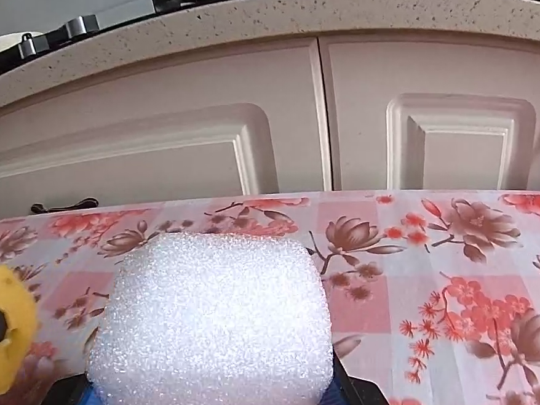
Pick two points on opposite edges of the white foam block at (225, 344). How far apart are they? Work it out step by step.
True size ≈ 6.2 cm
Opposite edges: (93, 344), (331, 344)
Size in pixels = 331 - 93 = 238 px
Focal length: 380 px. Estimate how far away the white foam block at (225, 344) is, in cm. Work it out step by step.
Depth = focal length · true size / size in pixels = 380 · 6.2 / 238 = 9.9 cm
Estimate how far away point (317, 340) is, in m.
0.094
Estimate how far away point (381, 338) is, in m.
0.216
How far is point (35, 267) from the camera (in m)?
0.379
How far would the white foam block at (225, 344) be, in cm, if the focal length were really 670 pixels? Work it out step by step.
Depth = focal length · true size / size in pixels = 670 · 6.2 / 238 = 17.5 cm
